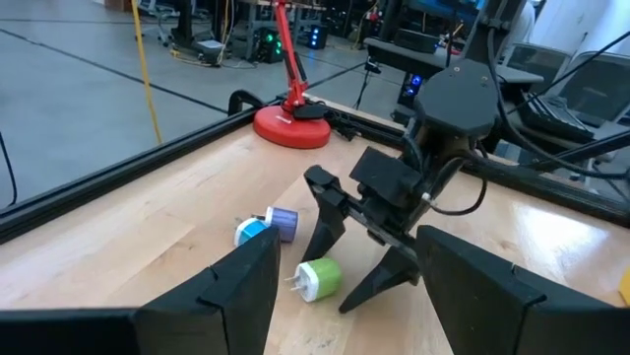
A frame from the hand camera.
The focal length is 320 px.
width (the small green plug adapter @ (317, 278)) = 4 centimeters
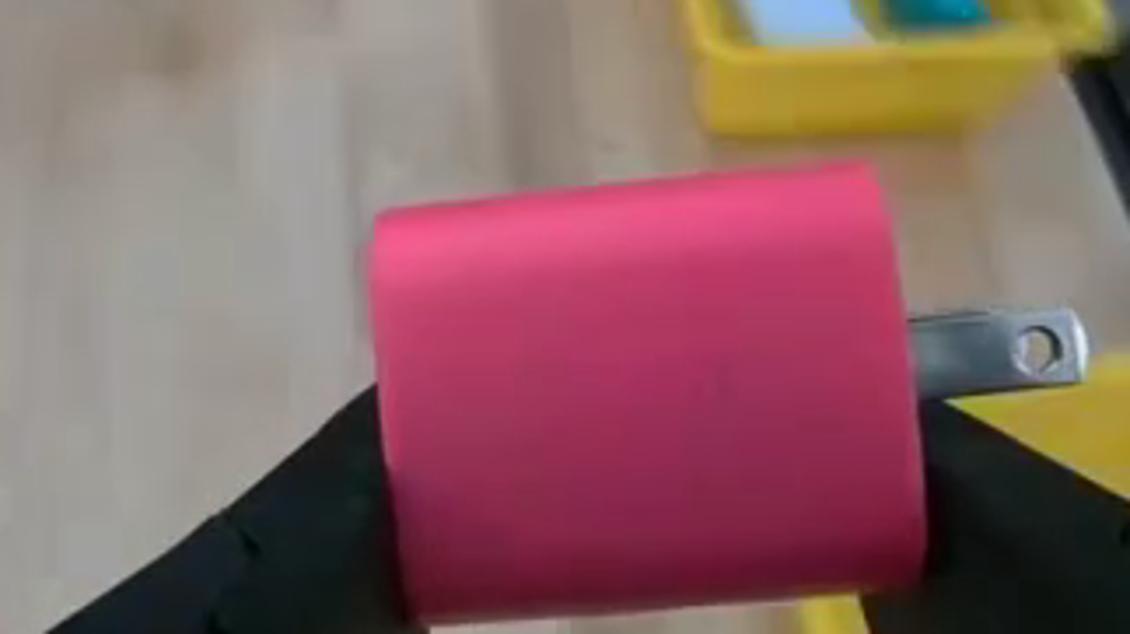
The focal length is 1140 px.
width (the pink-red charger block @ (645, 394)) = 4 centimeters
